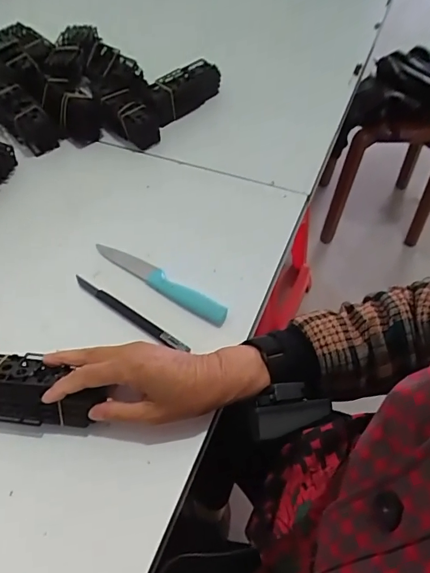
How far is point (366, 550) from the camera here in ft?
0.862

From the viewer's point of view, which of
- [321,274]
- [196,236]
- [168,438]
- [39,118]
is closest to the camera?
[168,438]

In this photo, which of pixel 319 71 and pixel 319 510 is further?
pixel 319 71

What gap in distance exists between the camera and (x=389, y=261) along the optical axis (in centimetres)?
159.6

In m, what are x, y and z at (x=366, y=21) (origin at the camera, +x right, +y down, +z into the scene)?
(0.368, -0.645, 1.103)

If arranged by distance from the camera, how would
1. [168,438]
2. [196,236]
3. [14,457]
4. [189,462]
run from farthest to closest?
[196,236], [189,462], [14,457], [168,438]

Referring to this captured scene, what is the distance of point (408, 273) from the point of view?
1572 mm

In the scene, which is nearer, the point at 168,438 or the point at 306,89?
the point at 168,438

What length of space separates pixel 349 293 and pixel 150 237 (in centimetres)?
103.7

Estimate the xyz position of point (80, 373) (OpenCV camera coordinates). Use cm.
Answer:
(-11.1, 7.2, 37.4)

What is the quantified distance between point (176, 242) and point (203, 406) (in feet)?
1.330

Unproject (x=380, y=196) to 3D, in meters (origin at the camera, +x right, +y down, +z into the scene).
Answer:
(0.602, -0.328, 1.650)

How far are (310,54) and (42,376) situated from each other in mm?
898

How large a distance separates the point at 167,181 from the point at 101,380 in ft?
1.127

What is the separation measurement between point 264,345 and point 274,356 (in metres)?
0.015

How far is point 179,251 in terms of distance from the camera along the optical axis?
0.759 m

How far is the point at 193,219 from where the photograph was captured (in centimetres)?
72.9

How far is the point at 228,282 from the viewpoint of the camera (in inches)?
33.22

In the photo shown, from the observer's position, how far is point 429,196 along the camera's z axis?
1.337 m

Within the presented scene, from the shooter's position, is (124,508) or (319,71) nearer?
(124,508)

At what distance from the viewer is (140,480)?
1.751 feet

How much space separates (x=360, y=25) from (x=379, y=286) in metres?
0.829

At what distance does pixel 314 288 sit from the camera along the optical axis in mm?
1558
